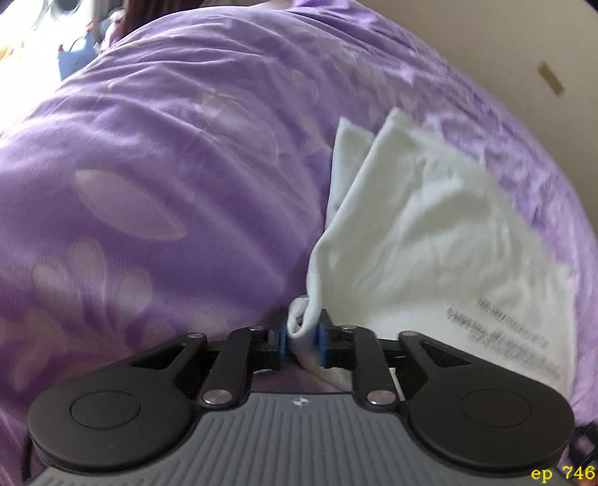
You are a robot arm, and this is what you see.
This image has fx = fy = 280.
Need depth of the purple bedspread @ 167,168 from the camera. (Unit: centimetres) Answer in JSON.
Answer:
{"answer_cm": 13.7}
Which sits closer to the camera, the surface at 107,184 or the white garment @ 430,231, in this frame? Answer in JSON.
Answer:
{"answer": "surface at 107,184"}
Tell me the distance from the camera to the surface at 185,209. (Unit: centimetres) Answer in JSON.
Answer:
{"answer_cm": 13.7}
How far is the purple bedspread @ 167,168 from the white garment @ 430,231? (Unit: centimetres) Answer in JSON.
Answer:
{"answer_cm": 20.4}
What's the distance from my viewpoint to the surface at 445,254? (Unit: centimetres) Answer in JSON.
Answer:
{"answer_cm": 21.4}
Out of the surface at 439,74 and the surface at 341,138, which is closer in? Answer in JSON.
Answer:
{"answer": "surface at 341,138"}
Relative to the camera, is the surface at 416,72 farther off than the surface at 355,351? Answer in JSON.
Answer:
{"answer": true}
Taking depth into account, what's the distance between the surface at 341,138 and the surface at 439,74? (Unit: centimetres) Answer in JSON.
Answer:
{"answer_cm": 49.1}
